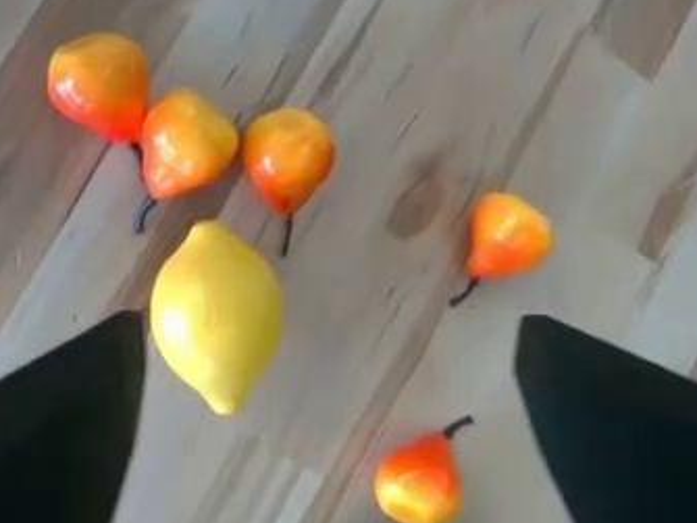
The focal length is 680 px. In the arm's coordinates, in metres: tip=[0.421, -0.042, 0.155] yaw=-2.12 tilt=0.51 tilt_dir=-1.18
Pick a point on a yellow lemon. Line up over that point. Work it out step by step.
Yellow lemon: pixel (215, 307)
Where the gripper would land: (200, 316)
Offset right in the image ≈ 0.004 m
Offset up in the image ≈ 0.003 m
Image right, in the arm's axes = (cos(yaw), sin(yaw)) = (cos(-2.12), sin(-2.12)) = (-0.522, -0.853)
Image up, in the arm's axes = (-sin(yaw), cos(yaw)) = (0.853, -0.522)
Move = offset right · image right + offset up · image up = 0.004 · (-0.522, -0.853) + 0.003 · (0.853, -0.522) = (0.000, -0.005) m
New position = tip + move = (0.421, -0.042) + (0.000, -0.005) = (0.421, -0.047) m
Distance to move = √(0.000² + (-0.005)²) = 0.005 m
Already lined up (within 0.02 m)? 0.005 < 0.02, so yes
